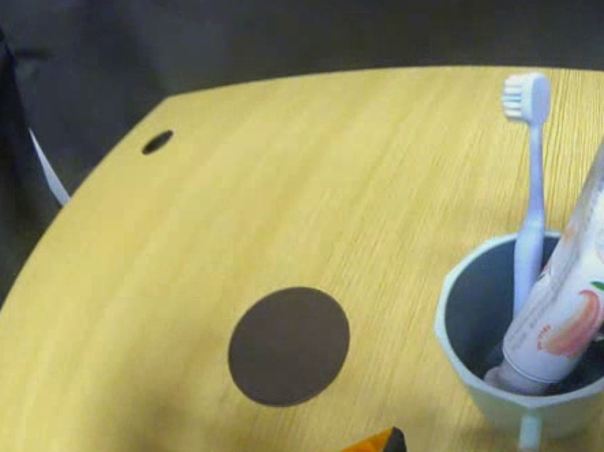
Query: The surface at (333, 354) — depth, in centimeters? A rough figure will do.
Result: 27 centimeters
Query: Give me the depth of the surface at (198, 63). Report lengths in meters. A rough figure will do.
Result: 0.62 meters
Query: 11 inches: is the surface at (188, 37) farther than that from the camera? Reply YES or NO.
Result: YES
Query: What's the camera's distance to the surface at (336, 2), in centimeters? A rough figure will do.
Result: 43 centimeters
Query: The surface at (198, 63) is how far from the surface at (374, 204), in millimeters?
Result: 438 millimeters
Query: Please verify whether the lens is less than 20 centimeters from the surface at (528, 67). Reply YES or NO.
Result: NO
